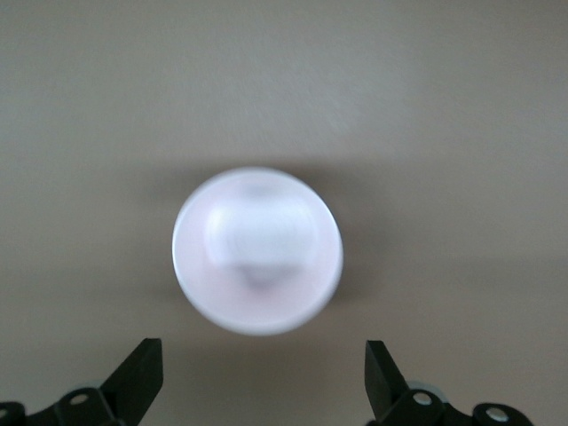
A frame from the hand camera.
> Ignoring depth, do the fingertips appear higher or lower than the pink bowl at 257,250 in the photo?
In the photo, the fingertips appear lower than the pink bowl at 257,250.
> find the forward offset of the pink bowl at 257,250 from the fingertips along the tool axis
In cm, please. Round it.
The forward offset of the pink bowl at 257,250 from the gripper's fingertips along the tool axis is 12 centimetres.
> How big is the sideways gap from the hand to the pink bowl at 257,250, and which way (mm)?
The lateral move that lines the hand up with the pink bowl at 257,250 is 13 millimetres left.
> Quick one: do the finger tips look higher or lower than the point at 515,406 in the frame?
In the frame, the finger tips appear higher than the point at 515,406.
